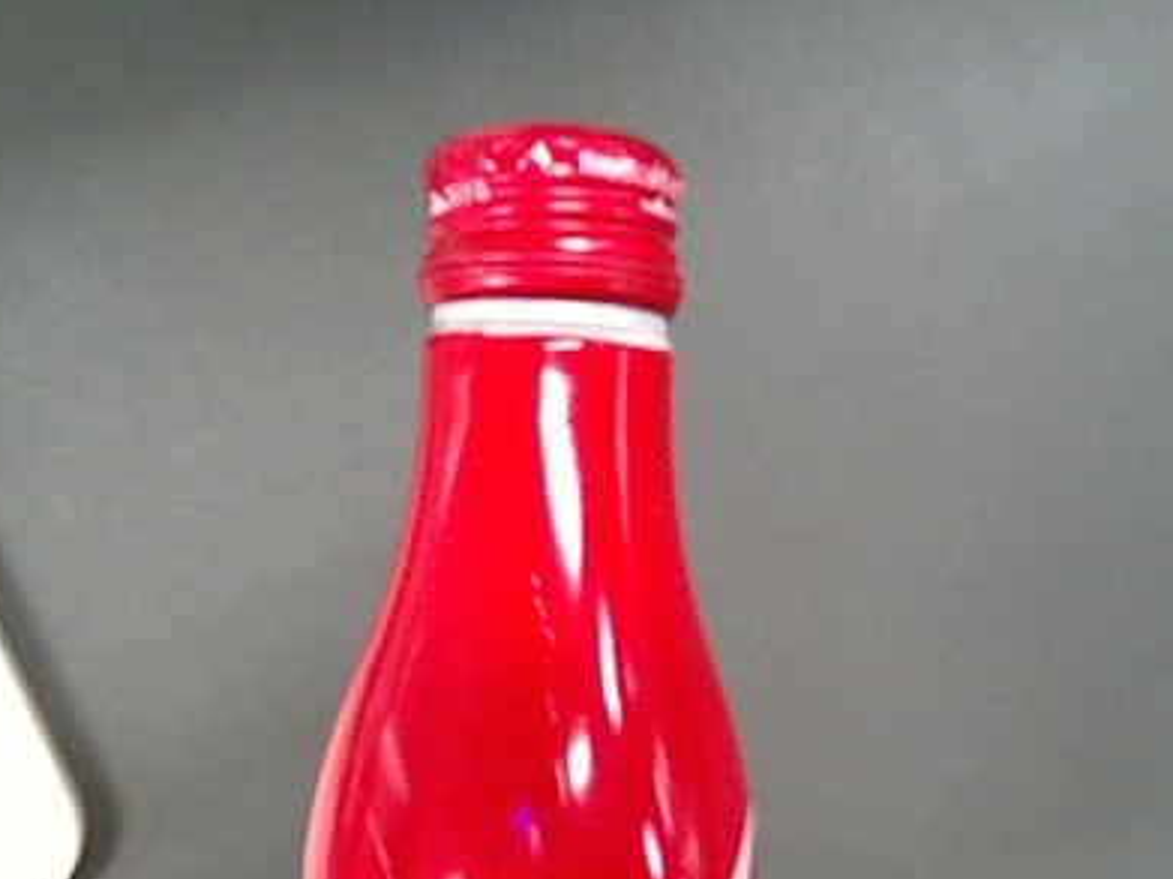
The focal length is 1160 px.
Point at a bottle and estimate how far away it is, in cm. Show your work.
Position in the image: (529, 841)
Endpoints: (337, 730), (733, 730)
Size in the image = 733 - 337 = 396 px
True size ~ 4.2 cm
Depth = focal length * true size / size in the image = 1160 * 4.2 / 396 = 12.3 cm
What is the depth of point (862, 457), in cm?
38.0
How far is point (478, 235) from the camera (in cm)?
11.5
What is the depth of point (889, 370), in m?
0.37
